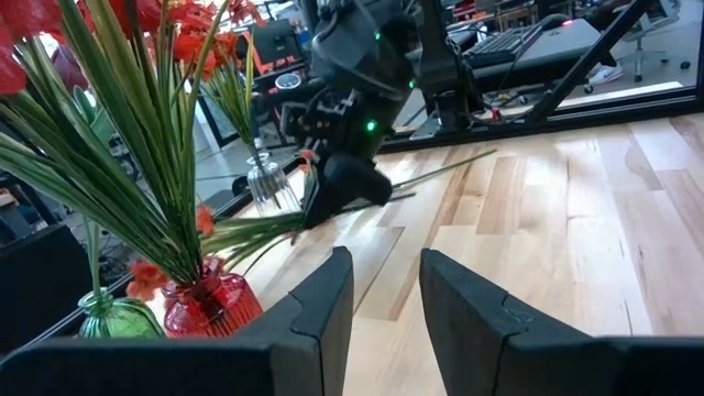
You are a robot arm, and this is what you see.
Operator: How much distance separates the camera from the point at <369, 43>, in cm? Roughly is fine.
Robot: Looks like 30 cm.
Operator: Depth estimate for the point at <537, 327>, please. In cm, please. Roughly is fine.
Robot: Roughly 6 cm from the viewpoint.
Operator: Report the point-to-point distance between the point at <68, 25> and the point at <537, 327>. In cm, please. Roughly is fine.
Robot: 18 cm
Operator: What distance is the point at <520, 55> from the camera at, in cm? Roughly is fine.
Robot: Approximately 89 cm.
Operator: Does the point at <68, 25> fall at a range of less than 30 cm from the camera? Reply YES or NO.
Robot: YES
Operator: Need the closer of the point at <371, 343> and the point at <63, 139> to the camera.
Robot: The point at <63, 139> is closest.
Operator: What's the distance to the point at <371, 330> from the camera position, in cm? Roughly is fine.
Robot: Around 31 cm.
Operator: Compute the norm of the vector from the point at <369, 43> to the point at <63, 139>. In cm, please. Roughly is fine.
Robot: It comes to 23 cm.
